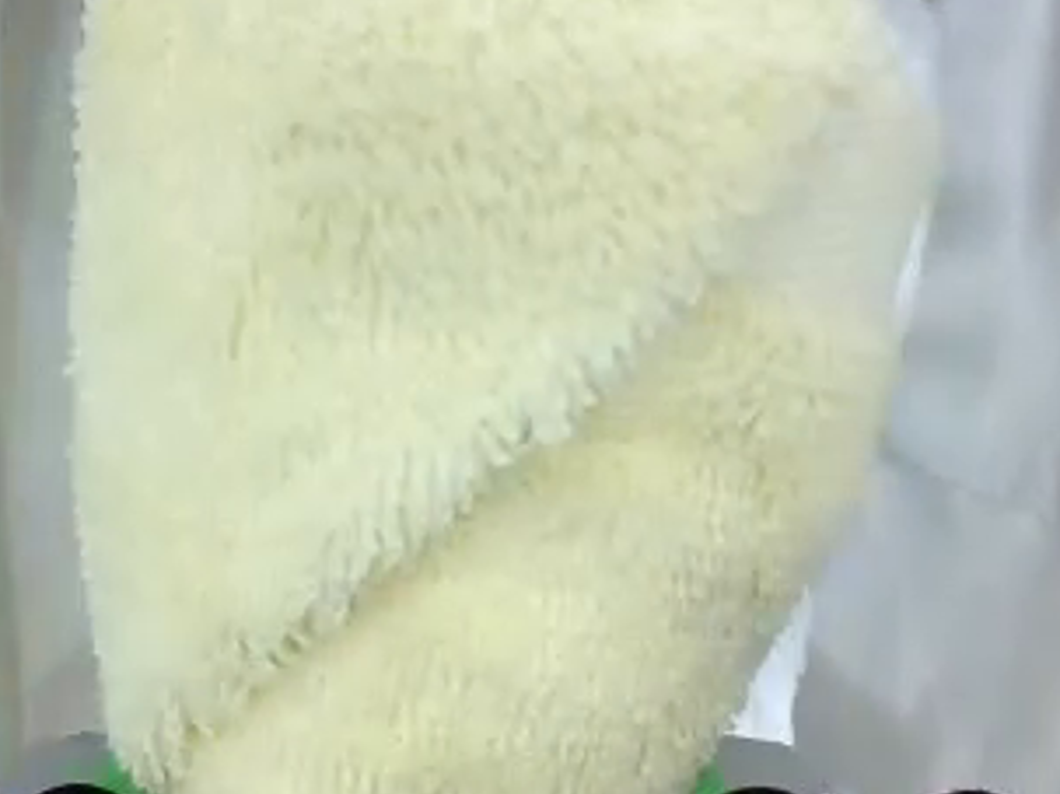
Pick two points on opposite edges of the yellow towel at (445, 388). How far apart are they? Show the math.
Physical size ≈ 7.2 cm
Edge pixels: (69, 369), (887, 411)
Apparent size = √((887 − 69)² + (411 − 369)²) = 819 px
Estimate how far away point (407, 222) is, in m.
0.10
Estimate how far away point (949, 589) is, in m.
0.28
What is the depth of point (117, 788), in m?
0.11
